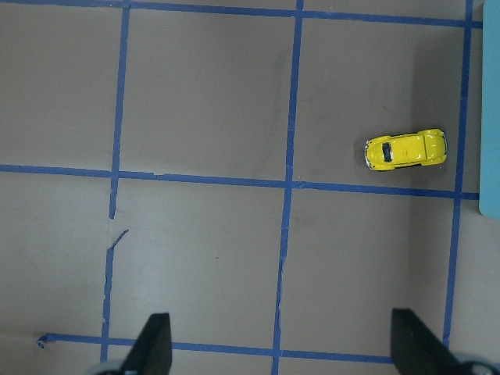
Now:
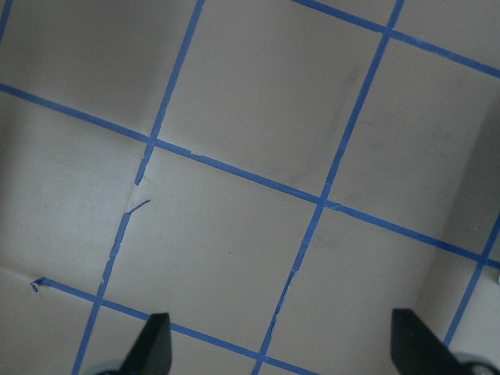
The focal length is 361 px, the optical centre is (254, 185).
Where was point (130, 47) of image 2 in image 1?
[72, 95]
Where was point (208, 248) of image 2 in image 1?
[194, 259]
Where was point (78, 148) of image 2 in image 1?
[49, 201]
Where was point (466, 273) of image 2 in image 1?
[446, 212]
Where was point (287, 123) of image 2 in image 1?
[234, 122]
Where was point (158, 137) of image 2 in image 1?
[120, 169]
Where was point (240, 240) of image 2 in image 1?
[222, 243]
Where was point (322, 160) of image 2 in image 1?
[276, 146]
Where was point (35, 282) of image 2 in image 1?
[40, 340]
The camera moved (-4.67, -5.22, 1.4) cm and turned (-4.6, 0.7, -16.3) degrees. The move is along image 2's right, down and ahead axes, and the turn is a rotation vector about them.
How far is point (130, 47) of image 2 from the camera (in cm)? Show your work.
Same point in image 1: (72, 95)
Lens distortion: small
Corrected for the turn = (72, 95) rotated by (4.6, -0.7, 16.3) degrees = (99, 13)
Parallax in y = 13 - 47 = -34 px
Pixels from centre = 13 - 185 = -172 px
Depth = (focal length * move down - pixels from centre * move ahead) / parallax = (361 * (-5.22) - (-172) * 1.4) / (-34) = (-1884.42 - (-240.8)) / (-34) = -1643.62 / (-34) = 48.3 cm
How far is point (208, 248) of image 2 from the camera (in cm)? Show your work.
Same point in image 1: (194, 259)
Lens distortion: small
Corrected for the turn = (194, 259) rotated by (4.6, -0.7, 16.3) degrees = (176, 210)
Parallax in y = 210 - 248 = -38 px
Pixels from centre = 210 - 185 = 25 px
Depth = (focal length * move down - pixels from centre * move ahead) / parallax = (361 * (-5.22) - 25 * 1.4) / (-38) = (-1884.42 - 35) / (-38) = -1919.42 / (-38) = 50.5 cm
